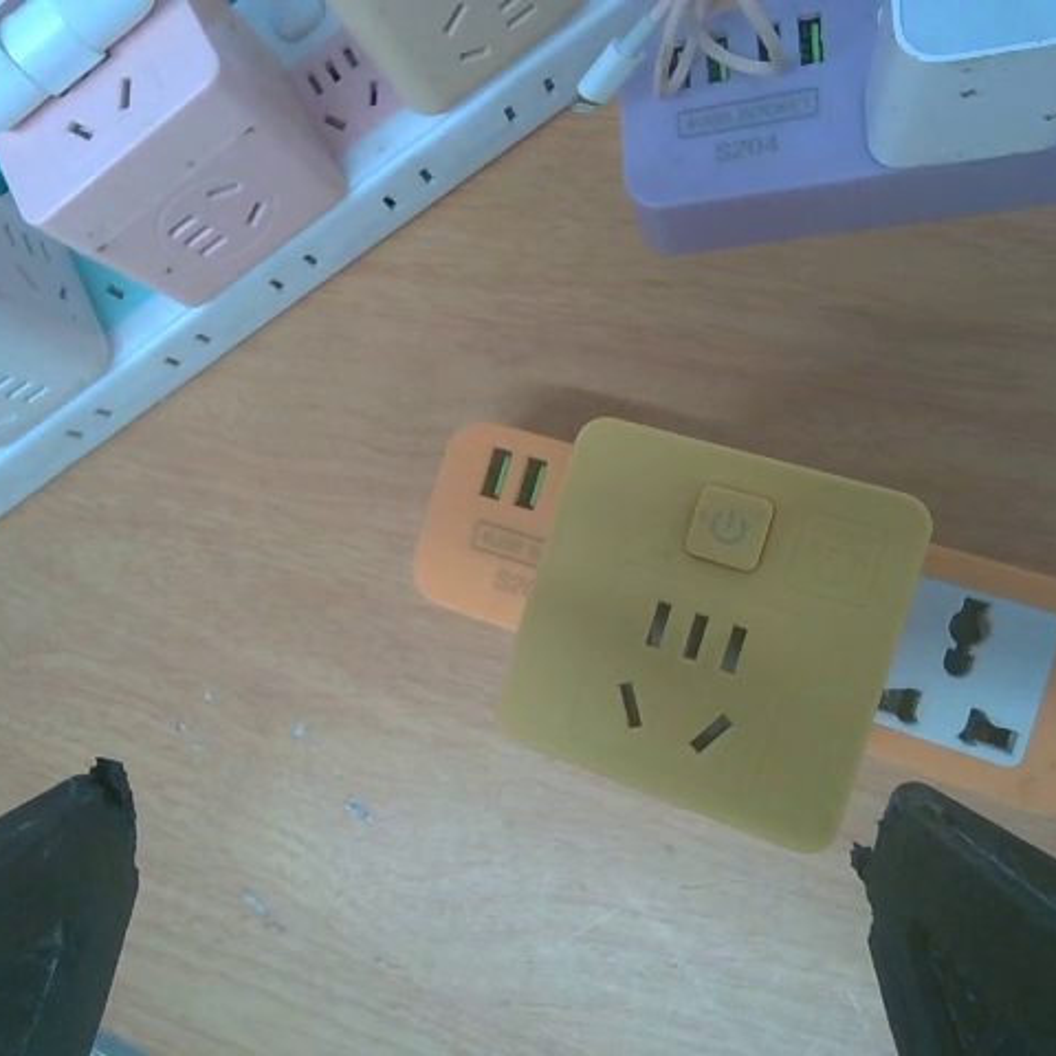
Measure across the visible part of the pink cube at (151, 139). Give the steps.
Real span: about 6.0 cm
Opposite edges: (95, 71), (254, 263)
Span in the image = sqrt((254 - 95)^2 + (263 - 71)^2) = 249 px
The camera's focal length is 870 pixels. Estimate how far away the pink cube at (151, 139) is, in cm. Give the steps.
Distance from the camera = focal length * real span / span in the image = 870 * 6.0 / 249 = 21.0 cm
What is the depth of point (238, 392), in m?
0.277
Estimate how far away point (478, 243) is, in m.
0.257
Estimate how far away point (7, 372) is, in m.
0.228
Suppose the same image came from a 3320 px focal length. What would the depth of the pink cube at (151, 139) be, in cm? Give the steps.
Distance from the camera = focal length * real span / span in the image = 3320 * 6.0 / 249 = 80.0 cm
